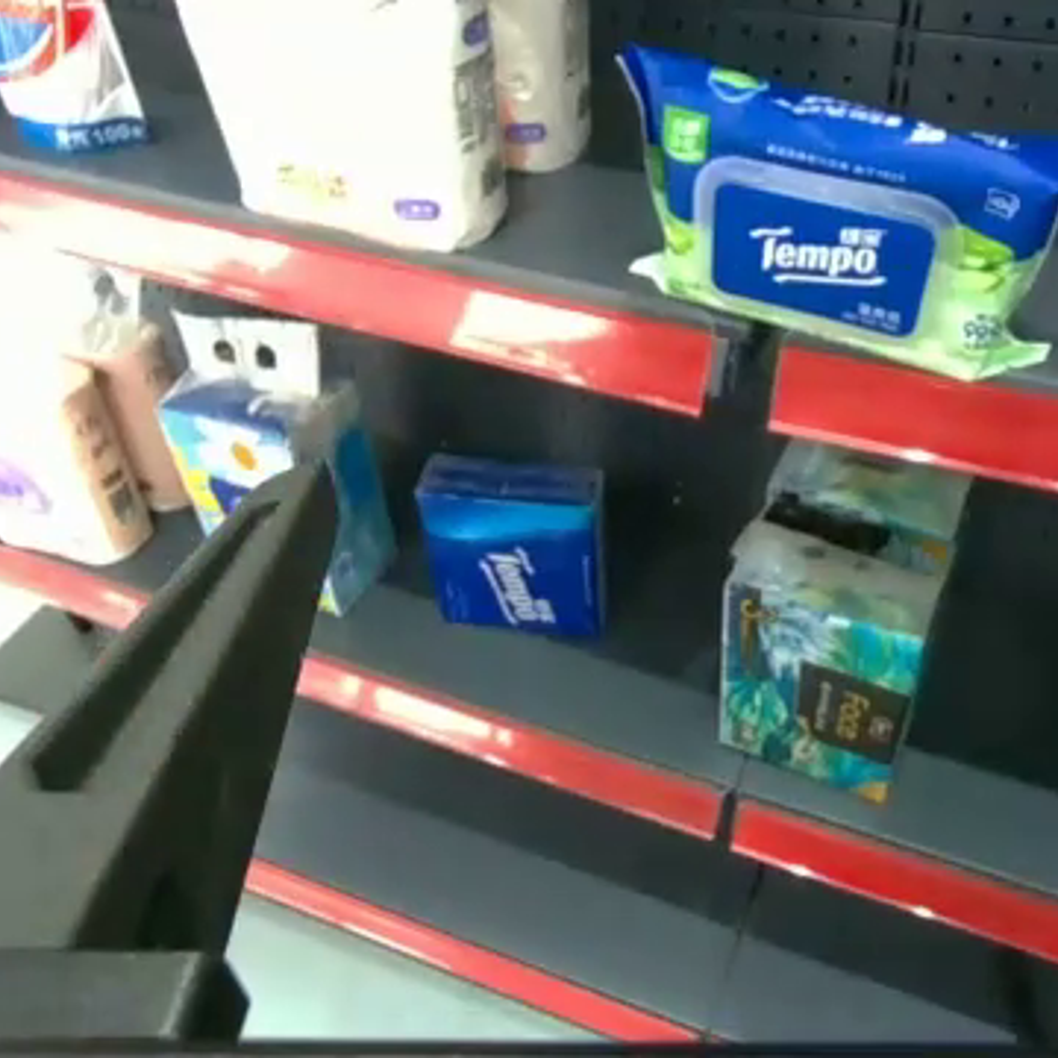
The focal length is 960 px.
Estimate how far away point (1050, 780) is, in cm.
74.2
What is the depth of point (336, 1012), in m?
1.114
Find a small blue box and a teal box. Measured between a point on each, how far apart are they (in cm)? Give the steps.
Small blue box: pixel (512, 515), depth ≈ 77.8 cm
Teal box: pixel (827, 606), depth ≈ 61.3 cm
Gap across the image ≈ 23.0 cm
Depth gap = 77.8 − 61.3 = 16.5 cm
Total distance = √(gap across the image² + depth gap²) = √(23.0² + 16.5²) = 28.3 cm
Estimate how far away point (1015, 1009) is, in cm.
99.7
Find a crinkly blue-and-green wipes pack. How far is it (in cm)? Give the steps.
Position in the image: (859, 221)
Edges: (820, 333), (868, 109)
Apparent size = √((868 − 820)² + (333 − 109)²) = 229 px
True size ≈ 9.6 cm
Distance = focal length × true size / apparent size = 960 × 9.6 / 229 = 40.2 cm
